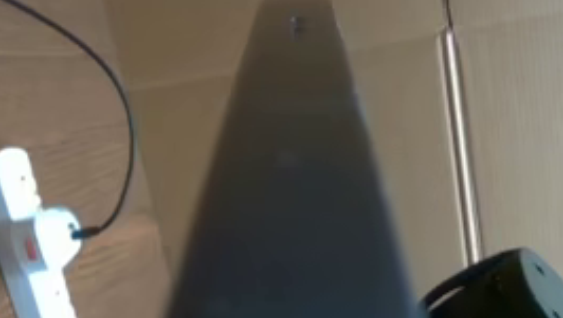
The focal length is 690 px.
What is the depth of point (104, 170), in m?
0.84
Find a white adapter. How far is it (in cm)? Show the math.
Pixel: (37, 246)
Endpoints: (4, 274), (79, 249)
Size in the image = sqrt((79 - 4)^2 + (274 - 249)^2) = 79 px
Real size ≈ 6.5 cm
Depth = focal length * real size / size in the image = 690 * 6.5 / 79 = 56.8 cm
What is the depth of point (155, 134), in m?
0.97
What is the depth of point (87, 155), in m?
0.80
